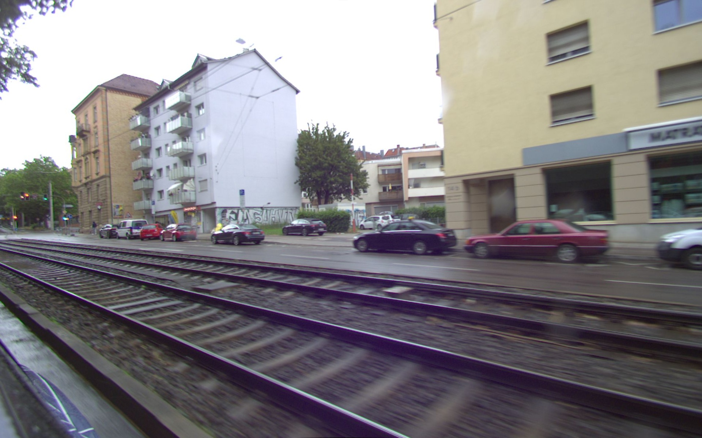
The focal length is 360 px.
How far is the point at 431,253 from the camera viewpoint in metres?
14.8

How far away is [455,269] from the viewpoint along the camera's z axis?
977 cm

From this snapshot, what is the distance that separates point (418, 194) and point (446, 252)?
38.2 metres

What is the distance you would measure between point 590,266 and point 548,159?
26.4 feet

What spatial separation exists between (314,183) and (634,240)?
1385 inches

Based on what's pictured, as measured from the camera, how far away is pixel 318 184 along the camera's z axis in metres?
45.9

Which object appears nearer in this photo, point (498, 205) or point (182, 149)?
point (498, 205)

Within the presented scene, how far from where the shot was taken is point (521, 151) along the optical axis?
56.8 ft

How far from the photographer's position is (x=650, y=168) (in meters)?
14.5

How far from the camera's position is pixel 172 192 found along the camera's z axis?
138 ft

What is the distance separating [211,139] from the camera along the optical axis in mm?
38082

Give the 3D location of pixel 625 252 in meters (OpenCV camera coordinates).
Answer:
(9.40, 1.14, 12.26)

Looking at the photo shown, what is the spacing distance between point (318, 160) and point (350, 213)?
38.3 feet

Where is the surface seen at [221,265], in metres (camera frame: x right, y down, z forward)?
(-3.90, 1.46, 11.47)

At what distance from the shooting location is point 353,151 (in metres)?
49.9

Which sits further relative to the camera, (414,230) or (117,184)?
(117,184)

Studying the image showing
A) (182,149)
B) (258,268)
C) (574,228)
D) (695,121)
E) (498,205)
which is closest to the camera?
(258,268)

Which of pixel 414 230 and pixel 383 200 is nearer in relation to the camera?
pixel 414 230

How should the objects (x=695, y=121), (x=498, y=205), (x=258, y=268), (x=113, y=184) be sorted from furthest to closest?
(x=113, y=184) > (x=498, y=205) > (x=695, y=121) > (x=258, y=268)

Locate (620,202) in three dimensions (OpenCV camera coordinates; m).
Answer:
(11.19, -0.60, 14.84)

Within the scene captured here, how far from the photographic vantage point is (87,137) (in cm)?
5495

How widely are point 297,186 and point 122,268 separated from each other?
36009 mm

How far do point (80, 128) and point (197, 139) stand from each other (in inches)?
1300
